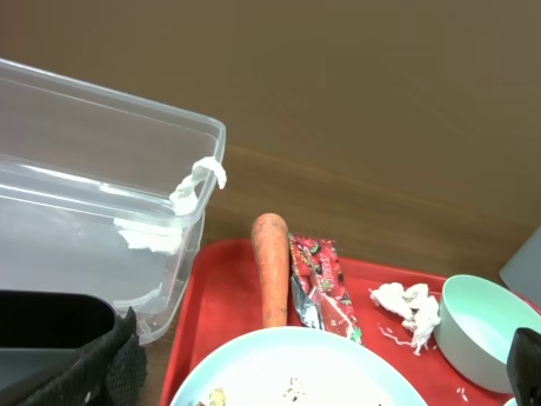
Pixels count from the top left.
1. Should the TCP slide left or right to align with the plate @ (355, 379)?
From what I can see, right.
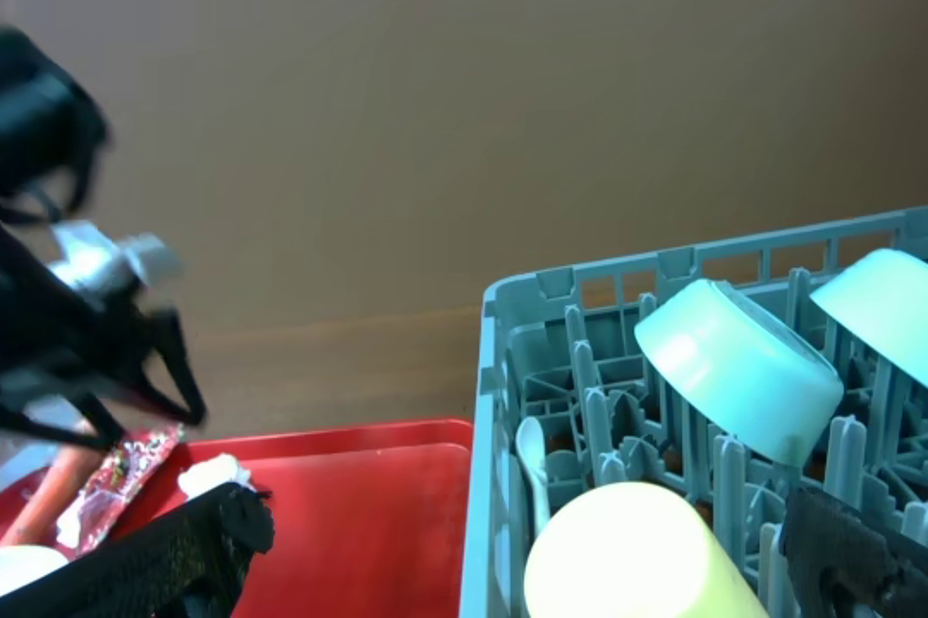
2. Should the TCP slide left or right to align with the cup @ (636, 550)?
From what I can see, right.
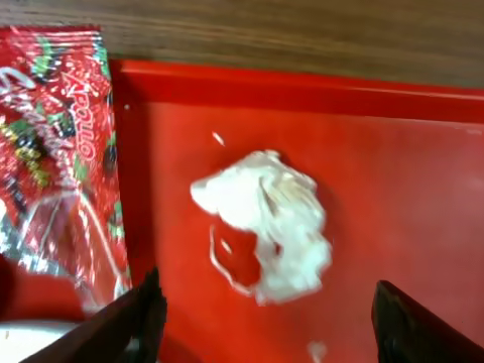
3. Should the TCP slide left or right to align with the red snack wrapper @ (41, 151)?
From what I can see, left.
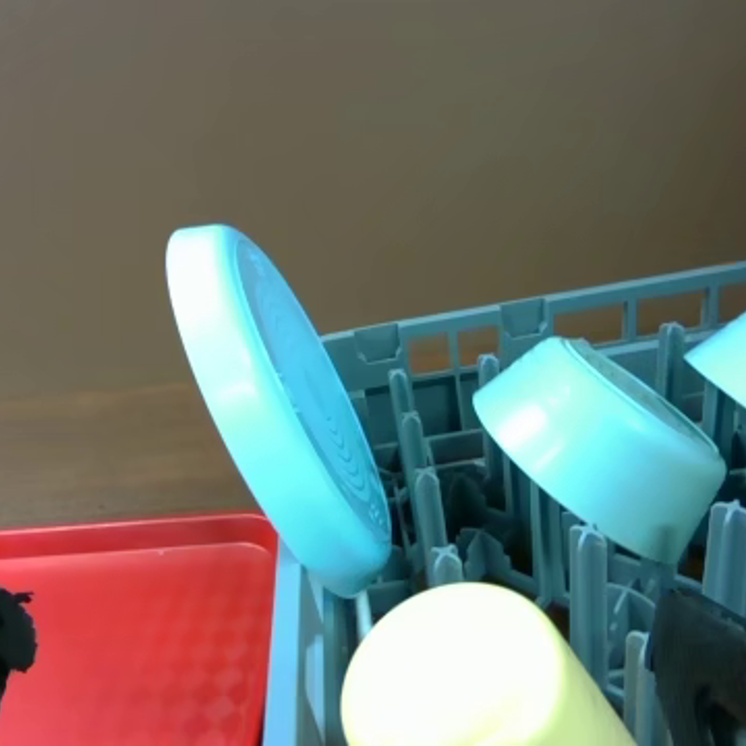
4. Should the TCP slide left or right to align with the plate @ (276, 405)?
From what I can see, left.
